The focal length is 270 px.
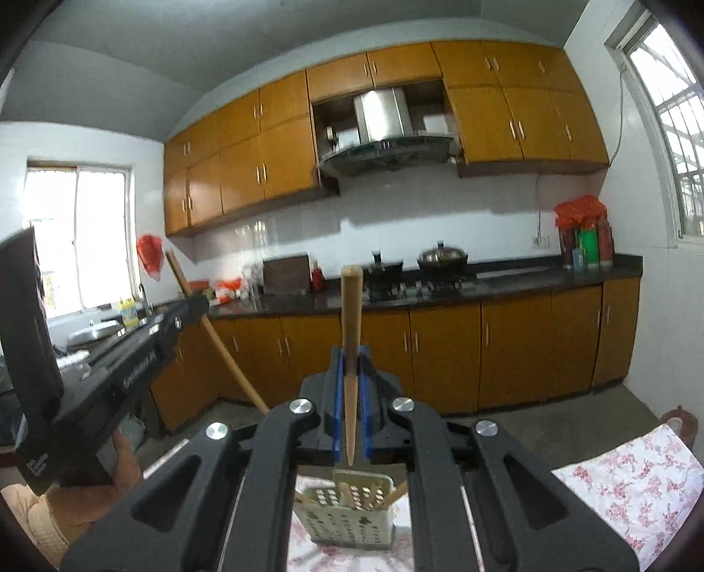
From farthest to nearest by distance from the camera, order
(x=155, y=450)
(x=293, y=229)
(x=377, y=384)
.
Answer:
(x=293, y=229), (x=155, y=450), (x=377, y=384)

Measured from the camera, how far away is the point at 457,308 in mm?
1313

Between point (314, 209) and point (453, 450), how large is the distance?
2.127 meters

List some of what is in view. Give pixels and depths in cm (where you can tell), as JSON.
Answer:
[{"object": "holder", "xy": [348, 514], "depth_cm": 24.4}, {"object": "floral tablecloth", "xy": [624, 479]}]

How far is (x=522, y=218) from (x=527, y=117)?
740 millimetres

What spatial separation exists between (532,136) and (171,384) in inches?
113.12

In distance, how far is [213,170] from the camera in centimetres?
183.3

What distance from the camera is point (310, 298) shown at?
5.959ft

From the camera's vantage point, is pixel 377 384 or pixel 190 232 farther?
pixel 190 232

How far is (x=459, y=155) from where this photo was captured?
150.7cm

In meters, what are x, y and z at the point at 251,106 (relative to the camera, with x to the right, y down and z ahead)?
(-0.769, -1.399, 1.656)

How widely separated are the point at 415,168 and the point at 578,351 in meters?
1.652

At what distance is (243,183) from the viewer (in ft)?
5.808

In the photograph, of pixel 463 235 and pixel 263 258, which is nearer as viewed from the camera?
pixel 463 235

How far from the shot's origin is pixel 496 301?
4.097 feet

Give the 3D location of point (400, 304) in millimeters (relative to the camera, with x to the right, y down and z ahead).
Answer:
(259, 92, 1380)

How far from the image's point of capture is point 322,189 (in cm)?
173.5

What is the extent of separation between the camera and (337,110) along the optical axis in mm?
1672
